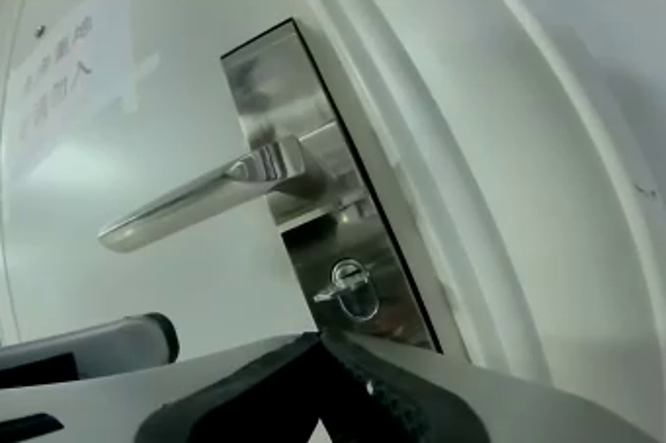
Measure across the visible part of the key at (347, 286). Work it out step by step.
Real size ≈ 3.1 cm
Edge pixels: (330, 278), (377, 300)
Apparent size = sqrt((377 - 330)^2 + (300 - 278)^2) = 52 px
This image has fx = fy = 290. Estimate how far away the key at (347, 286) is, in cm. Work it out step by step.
Distance = focal length * real size / apparent size = 290 * 3.1 / 52 = 17.3 cm
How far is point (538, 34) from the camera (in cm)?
11.6
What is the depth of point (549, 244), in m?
0.117
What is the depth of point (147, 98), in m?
0.251
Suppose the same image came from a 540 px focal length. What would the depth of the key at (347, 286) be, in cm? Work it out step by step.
Distance = focal length * real size / apparent size = 540 * 3.1 / 52 = 32.2 cm
